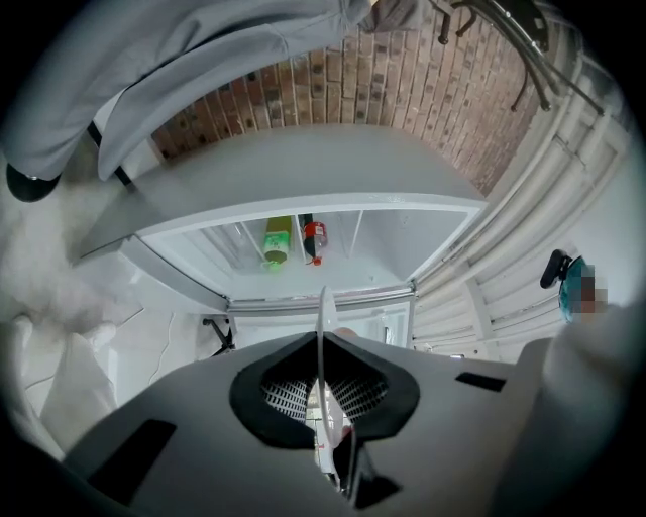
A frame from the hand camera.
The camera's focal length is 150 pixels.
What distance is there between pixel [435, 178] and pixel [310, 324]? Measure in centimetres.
roughly 59.7 centimeters

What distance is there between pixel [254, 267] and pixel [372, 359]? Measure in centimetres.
roughly 66.4 centimeters

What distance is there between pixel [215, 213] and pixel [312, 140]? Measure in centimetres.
roughly 32.4 centimeters

